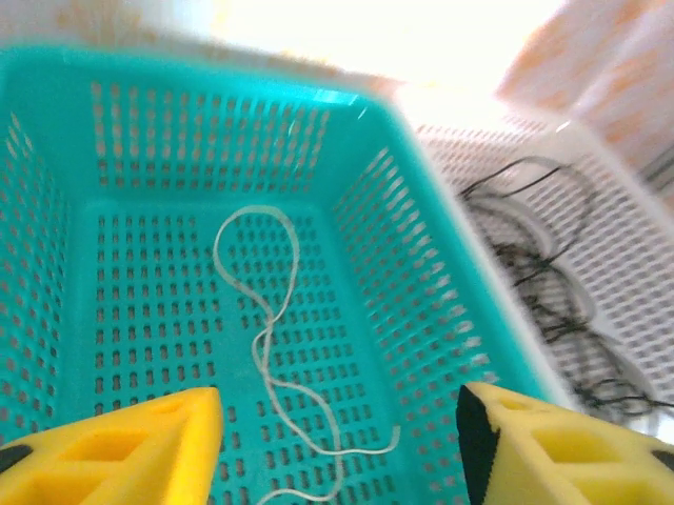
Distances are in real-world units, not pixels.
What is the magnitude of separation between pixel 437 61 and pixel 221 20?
19.0 cm

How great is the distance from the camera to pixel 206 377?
25.9 centimetres

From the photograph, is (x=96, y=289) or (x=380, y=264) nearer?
(x=96, y=289)

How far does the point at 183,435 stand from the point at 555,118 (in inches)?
19.52

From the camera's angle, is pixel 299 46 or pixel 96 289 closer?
pixel 96 289

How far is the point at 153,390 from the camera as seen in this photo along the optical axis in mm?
244

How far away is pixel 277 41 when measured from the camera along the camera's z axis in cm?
31.9

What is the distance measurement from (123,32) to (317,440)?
1.003 feet

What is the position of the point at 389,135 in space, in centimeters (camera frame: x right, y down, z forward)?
(4.3, -9.0, 31.3)

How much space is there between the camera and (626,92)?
0.464 metres

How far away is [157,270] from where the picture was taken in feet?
0.958

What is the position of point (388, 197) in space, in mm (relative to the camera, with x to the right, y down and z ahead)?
(42, -42, 309)

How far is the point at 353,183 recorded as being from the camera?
1.117 feet

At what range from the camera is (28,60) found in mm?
226

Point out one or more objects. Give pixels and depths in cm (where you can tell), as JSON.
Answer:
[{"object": "teal basket", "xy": [400, 210], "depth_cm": 29.8}, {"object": "white wire", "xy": [268, 334]}]

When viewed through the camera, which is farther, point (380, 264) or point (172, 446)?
point (380, 264)

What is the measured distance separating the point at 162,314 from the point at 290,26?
0.231 meters

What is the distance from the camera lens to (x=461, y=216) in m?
0.279
